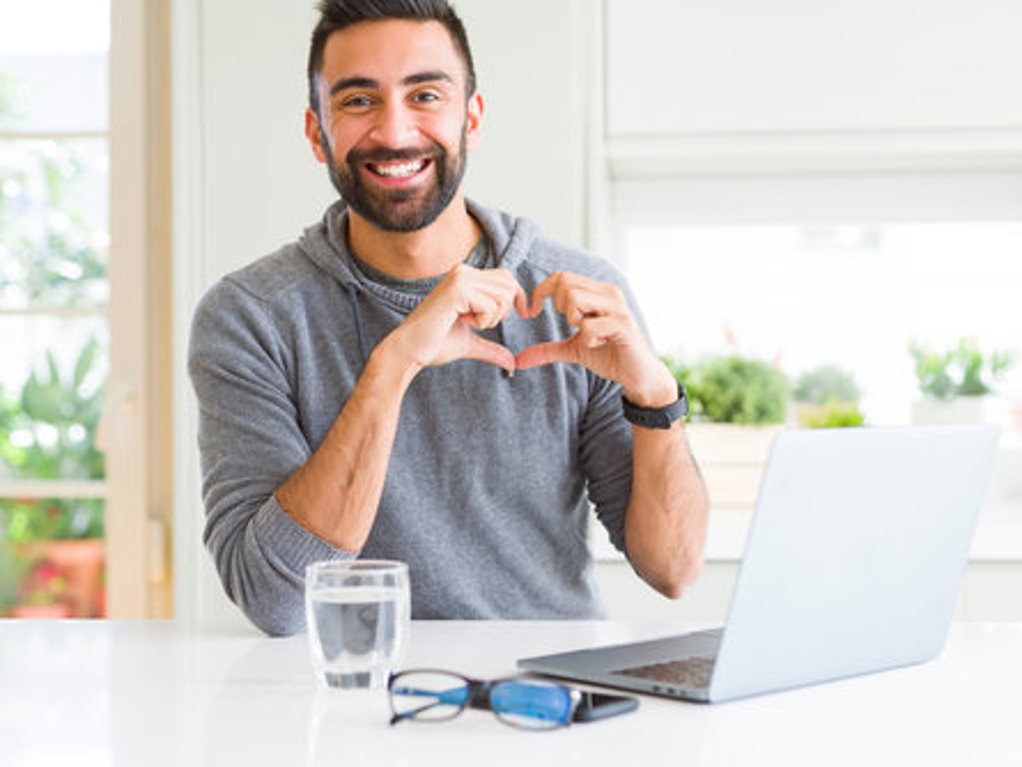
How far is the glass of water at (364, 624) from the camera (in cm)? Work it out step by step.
Opposite edges: (358, 559), (358, 689)
Actual size ~ 10.7 cm
Apparent size = 689 - 559 = 130 px
Focal length ~ 1400 px
Depth = focal length * actual size / apparent size = 1400 * 10.7 / 130 = 115.2 cm
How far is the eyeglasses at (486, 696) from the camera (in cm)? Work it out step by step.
Opposite edges: (386, 693), (578, 702)
Actual size ~ 14.3 cm
Apparent size = sqrt((578 - 386)**2 + (702 - 693)**2) = 192 px
Depth = focal length * actual size / apparent size = 1400 * 14.3 / 192 = 104.3 cm
